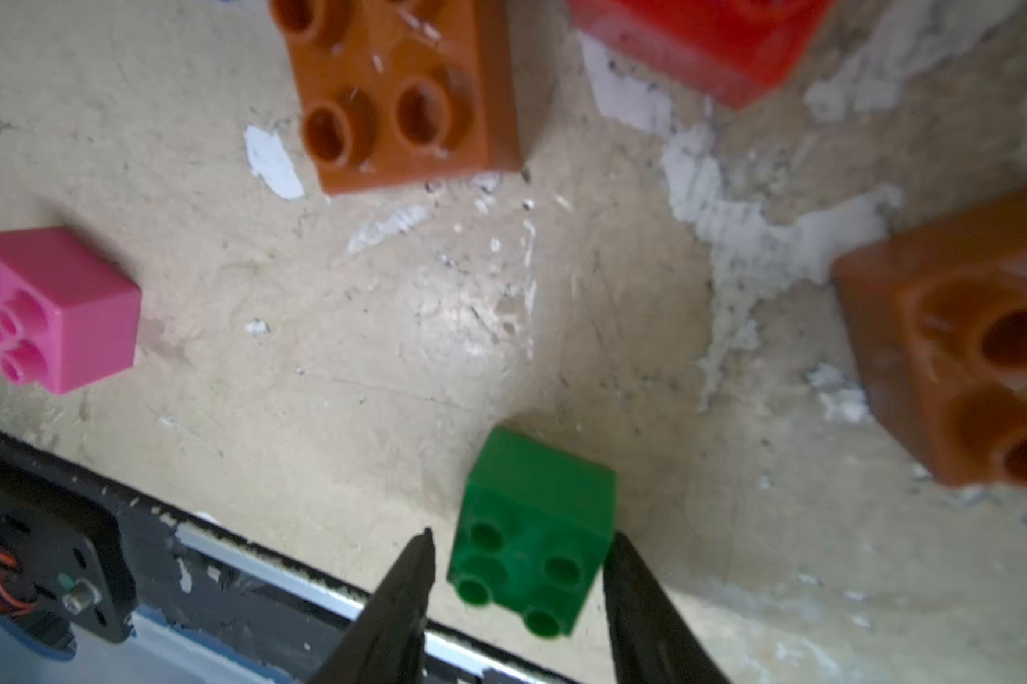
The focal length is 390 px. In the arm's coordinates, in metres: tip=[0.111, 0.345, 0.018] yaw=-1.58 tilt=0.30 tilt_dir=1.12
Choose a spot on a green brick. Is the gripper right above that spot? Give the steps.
Green brick: pixel (533, 531)
Where the gripper would land: (517, 557)
Error right in the image ≈ 0.006 m
Error up in the image ≈ 0.016 m
Image right, in the arm's axes = (cos(yaw), sin(yaw)) = (cos(-1.58), sin(-1.58)) = (-0.009, -1.000)
Image up, in the arm's axes = (-sin(yaw), cos(yaw)) = (1.000, -0.009)
Move = error right * image right + error up * image up = 0.006 * (-0.009, -1.000) + 0.016 * (1.000, -0.009) = (0.016, -0.006) m
Goal = tip + move = (0.111, 0.345) + (0.016, -0.006) = (0.127, 0.339) m
Distance to move = sqrt(0.016^2 + (-0.006)^2) = 0.017 m
Lined up (within 0.02 m)? 0.017 < 0.02, so yes
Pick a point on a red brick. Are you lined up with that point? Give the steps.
Red brick: pixel (702, 34)
Where the gripper would land: (517, 557)
Error right in the image ≈ 0.026 m
Error up in the image ≈ 0.096 m
Image right, in the arm's axes = (cos(yaw), sin(yaw)) = (cos(-1.58), sin(-1.58)) = (-0.009, -1.000)
Image up, in the arm's axes = (-sin(yaw), cos(yaw)) = (1.000, -0.009)
Move = error right * image right + error up * image up = 0.026 * (-0.009, -1.000) + 0.096 * (1.000, -0.009) = (0.096, -0.027) m
Goal = tip + move = (0.111, 0.345) + (0.096, -0.027) = (0.207, 0.318) m
Distance to move = sqrt(0.096^2 + (-0.027)^2) = 0.100 m
Lined up (within 0.02 m)? 0.100 >= 0.02, so no
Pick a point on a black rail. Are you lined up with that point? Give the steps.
Black rail: pixel (201, 560)
Where the gripper would land: (517, 557)
Error right in the image ≈ -0.135 m
Error up in the image ≈ -0.053 m
Image right, in the arm's axes = (cos(yaw), sin(yaw)) = (cos(-1.58), sin(-1.58)) = (-0.009, -1.000)
Image up, in the arm's axes = (-sin(yaw), cos(yaw)) = (1.000, -0.009)
Move = error right * image right + error up * image up = -0.135 * (-0.009, -1.000) + (-0.053) * (1.000, -0.009) = (-0.052, 0.135) m
Goal = tip + move = (0.111, 0.345) + (-0.052, 0.135) = (0.059, 0.480) m
Distance to move = sqrt((-0.052)^2 + 0.135^2) = 0.145 m
Lined up (within 0.02 m)? 0.145 >= 0.02, so no
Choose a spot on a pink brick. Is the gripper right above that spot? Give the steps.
Pink brick: pixel (56, 313)
Where the gripper would land: (517, 557)
Error right in the image ≈ -0.120 m
Error up in the image ≈ 0.051 m
Image right, in the arm's axes = (cos(yaw), sin(yaw)) = (cos(-1.58), sin(-1.58)) = (-0.009, -1.000)
Image up, in the arm's axes = (-sin(yaw), cos(yaw)) = (1.000, -0.009)
Move = error right * image right + error up * image up = -0.120 * (-0.009, -1.000) + 0.051 * (1.000, -0.009) = (0.052, 0.120) m
Goal = tip + move = (0.111, 0.345) + (0.052, 0.120) = (0.163, 0.465) m
Distance to move = sqrt(0.052^2 + 0.120^2) = 0.131 m
Lined up (within 0.02 m)? 0.131 >= 0.02, so no
